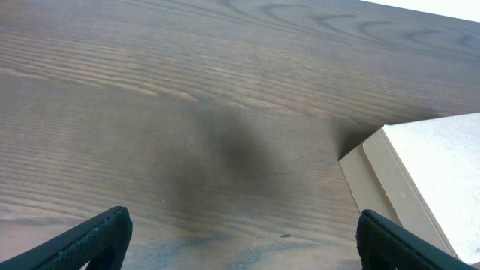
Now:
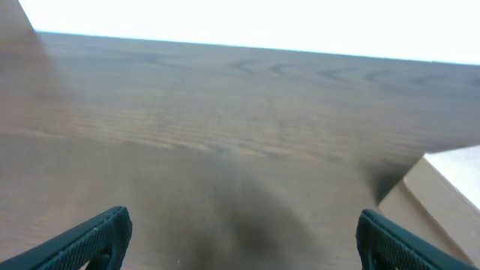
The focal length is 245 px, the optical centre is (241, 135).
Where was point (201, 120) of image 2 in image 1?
[184, 66]
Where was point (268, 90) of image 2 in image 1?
[255, 35]
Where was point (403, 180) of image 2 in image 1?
[362, 144]
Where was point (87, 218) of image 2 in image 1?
[77, 162]
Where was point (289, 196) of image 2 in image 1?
[263, 149]
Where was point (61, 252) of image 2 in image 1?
on the gripper
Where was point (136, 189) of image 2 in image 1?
[121, 135]
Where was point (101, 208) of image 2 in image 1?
[89, 153]
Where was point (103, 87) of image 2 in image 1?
[76, 19]
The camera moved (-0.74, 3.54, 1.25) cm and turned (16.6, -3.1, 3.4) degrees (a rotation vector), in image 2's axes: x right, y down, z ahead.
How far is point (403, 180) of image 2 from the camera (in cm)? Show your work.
Match in image 1: (362, 144)
Lens distortion: small
Corrected for the turn = (362, 144) rotated by (-16.6, 3.1, -3.4) degrees = (388, 211)
Parallax in y = 211 − 180 = 31 px
Pixels from centre = 211 − 135 = 76 px
Depth = (focal length × move down − pixels from centre × move ahead) / parallax = (245 × 3.54 − 76 × 1.25) / 31 = (867.3 − 95) / 31 = 772.3 / 31 = 24.9 cm
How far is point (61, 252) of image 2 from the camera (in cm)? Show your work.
Match in image 1: it moves with the camera, so can't triangulate
Estimated depth ≈ 6.2 cm
